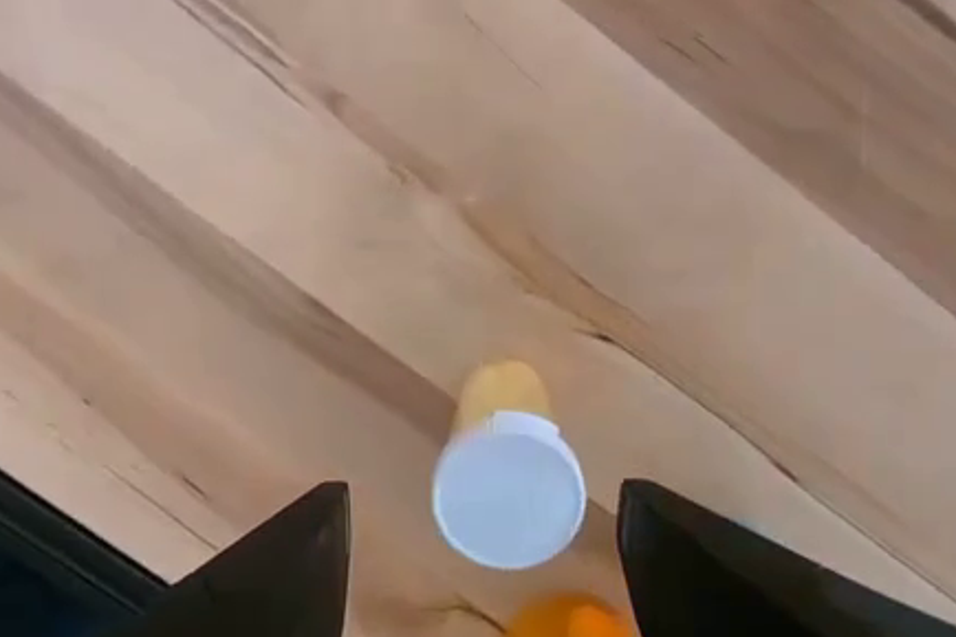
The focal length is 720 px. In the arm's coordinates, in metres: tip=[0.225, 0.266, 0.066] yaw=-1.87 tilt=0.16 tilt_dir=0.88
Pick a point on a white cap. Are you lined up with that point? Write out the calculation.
White cap: at (512, 494)
Spot straight below the gripper: (502, 469)
Offset right in the picture ≈ 0.002 m
Offset up in the picture ≈ -0.004 m
Picture right, in the arm's axes = (cos(yaw), sin(yaw)) = (cos(-1.87), sin(-1.87)) = (-0.295, -0.956)
Picture up, in the arm's axes = (-sin(yaw), cos(yaw)) = (0.956, -0.295)
Move = offset right × picture right + offset up × picture up = 0.002 × (-0.295, -0.956) + (-0.004) × (0.956, -0.295) = (-0.004, -0.001) m
New position = tip + move = (0.225, 0.266) + (-0.004, -0.001) = (0.221, 0.265) m
Distance to move = √((-0.004)² + (-0.001)²) = 0.004 m
Lined up (within 0.02 m)? 0.004 < 0.02, so yes
